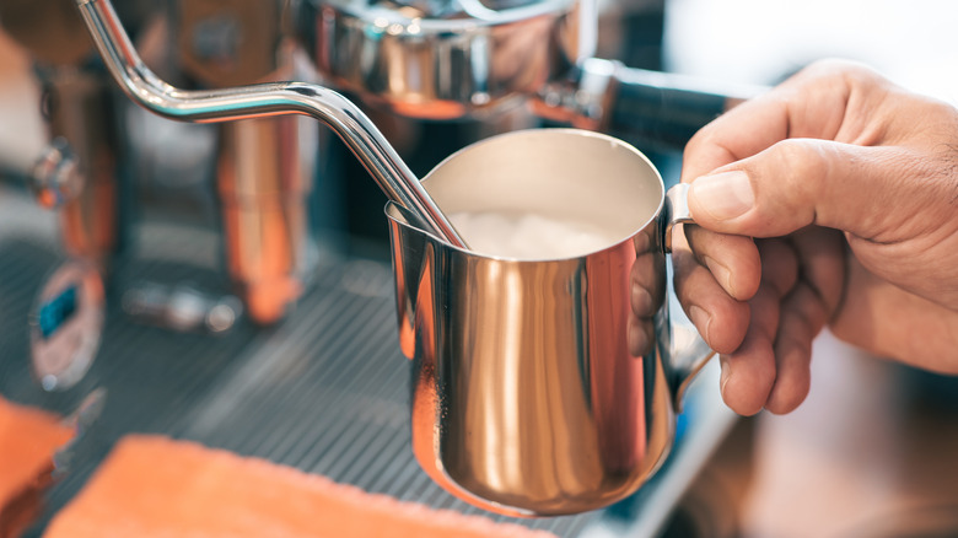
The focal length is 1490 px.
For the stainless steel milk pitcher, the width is 88 mm.
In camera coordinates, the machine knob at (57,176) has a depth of 586 mm.
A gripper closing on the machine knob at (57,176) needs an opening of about 28 mm.
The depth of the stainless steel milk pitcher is 417 mm.
